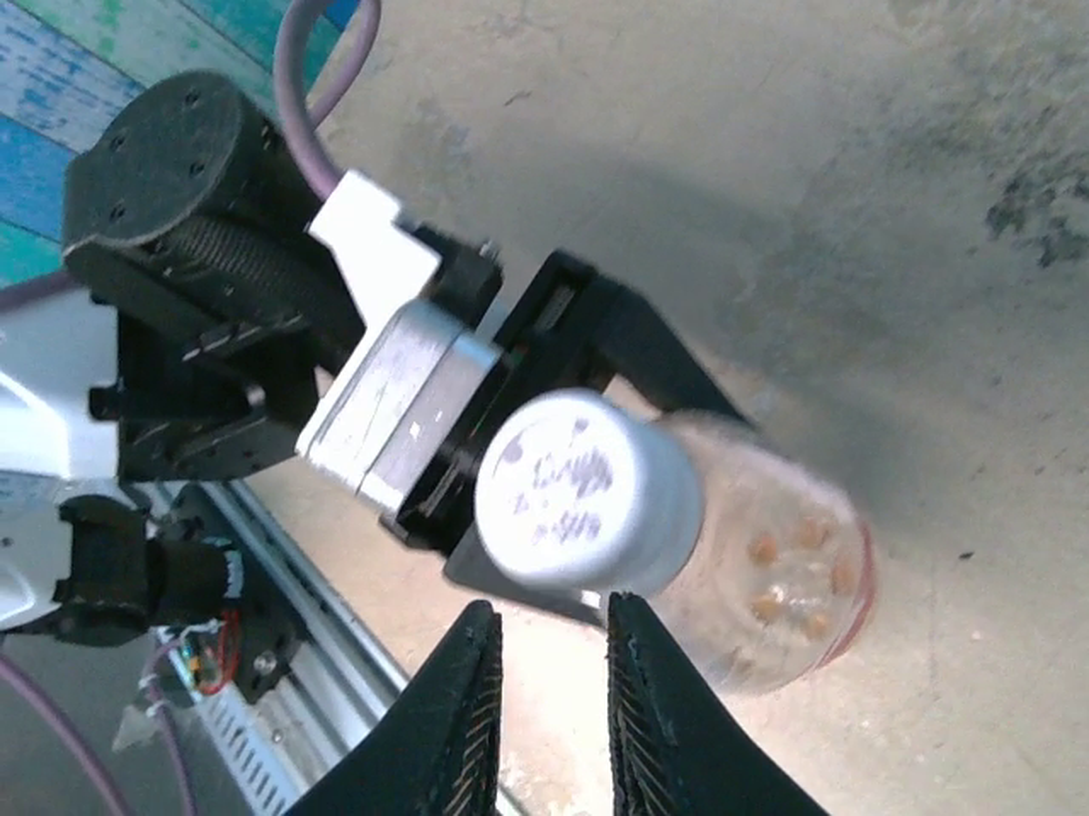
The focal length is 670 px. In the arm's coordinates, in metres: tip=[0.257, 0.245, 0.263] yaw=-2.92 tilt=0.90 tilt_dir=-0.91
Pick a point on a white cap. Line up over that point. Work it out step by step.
White cap: pixel (587, 488)
Going straight down, the gripper lands at: (700, 624)
Error right in the image ≈ 0.009 m, ignoring height (the point only appears left of the landing spot because of the viewpoint)
Error up in the image ≈ 0.020 m
Image right, in the arm's axes = (cos(yaw), sin(yaw)) = (cos(-2.92), sin(-2.92)) = (-0.976, -0.220)
Image up, in the arm's axes = (-sin(yaw), cos(yaw)) = (0.220, -0.976)
Move = error right * image right + error up * image up = 0.009 * (-0.976, -0.220) + 0.020 * (0.220, -0.976) = (-0.004, -0.021) m
New position = tip + move = (0.257, 0.245) + (-0.004, -0.021) = (0.253, 0.224) m
Distance to move = sqrt((-0.004)^2 + (-0.021)^2) = 0.021 m
Lined up already (within 0.02 m)? 0.021 >= 0.02, so no
